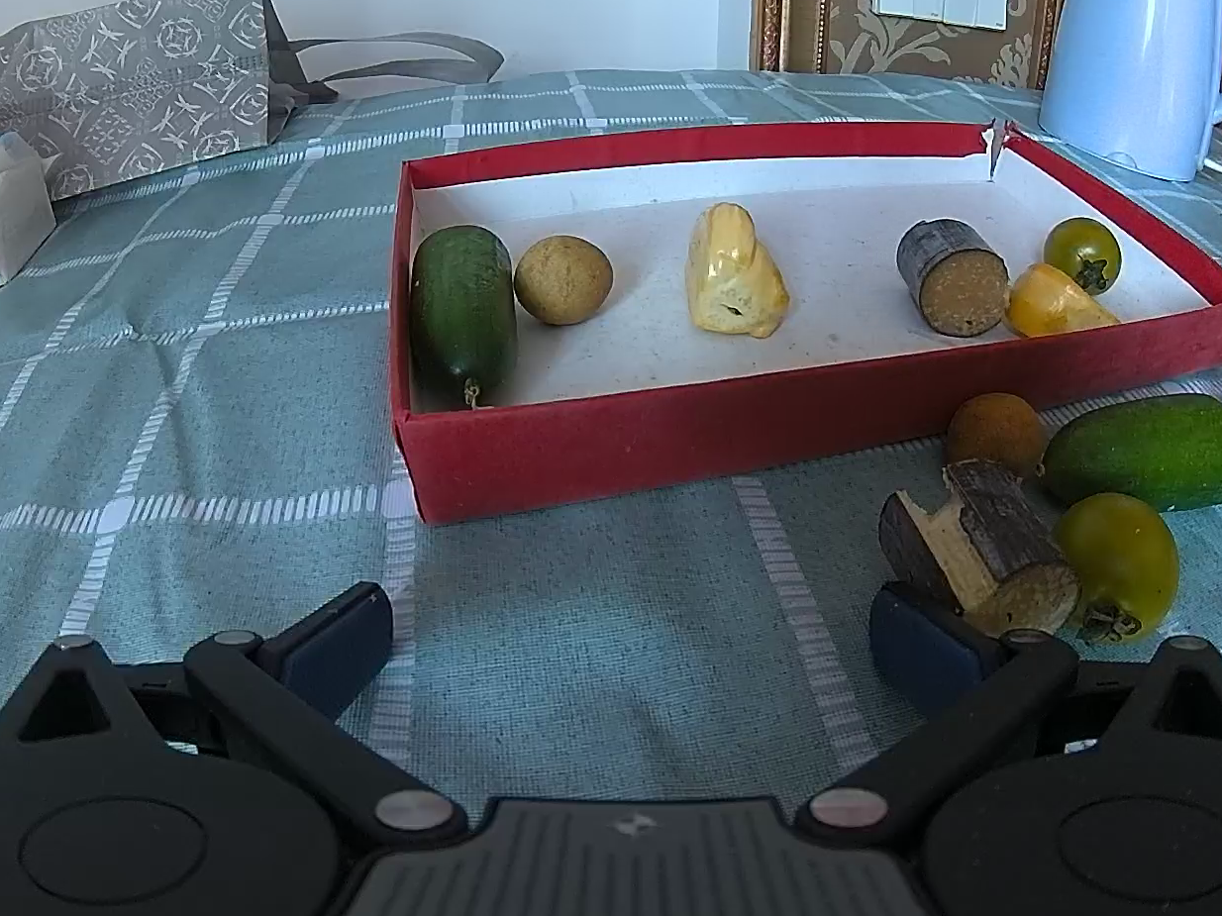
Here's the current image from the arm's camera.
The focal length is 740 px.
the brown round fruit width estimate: 1.2 in
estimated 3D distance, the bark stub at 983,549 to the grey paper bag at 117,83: 21.3 in
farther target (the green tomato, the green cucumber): The green cucumber
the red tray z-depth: 7.2 in
